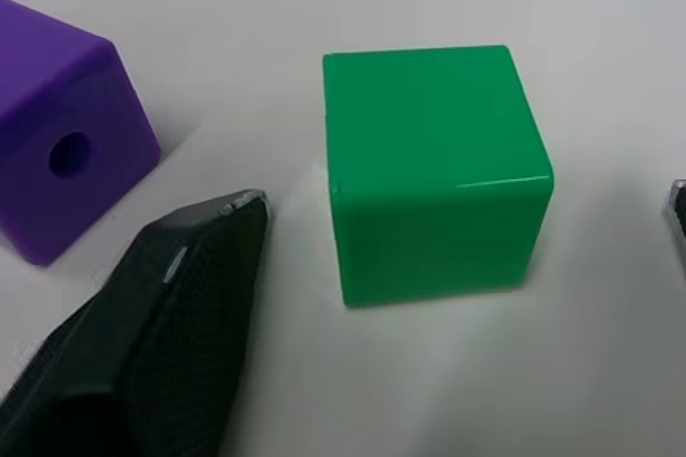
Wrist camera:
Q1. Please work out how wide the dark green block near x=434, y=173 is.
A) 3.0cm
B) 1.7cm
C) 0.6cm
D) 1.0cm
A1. A)

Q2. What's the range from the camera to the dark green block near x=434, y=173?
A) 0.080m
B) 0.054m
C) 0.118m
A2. A)

